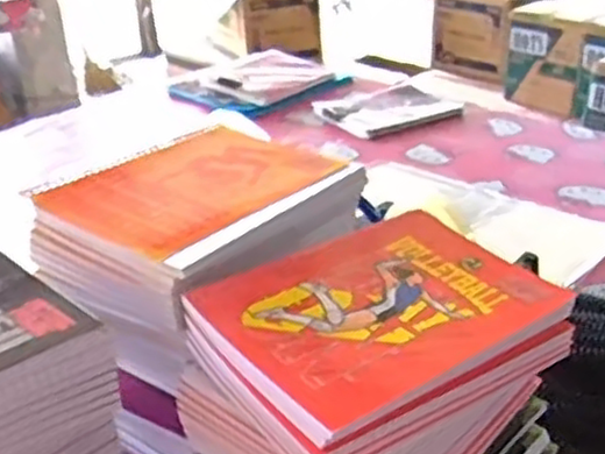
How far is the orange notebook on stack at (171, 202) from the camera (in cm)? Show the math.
Edges: (33, 202), (347, 164)
Real span: about 23.6 cm
Span in pixels = sqrt((347 - 33)^2 + (202 - 164)^2) = 316 px
Focal length: about 810 px
Depth = focal length * real span / span in pixels = 810 * 23.6 / 316 = 60.5 cm
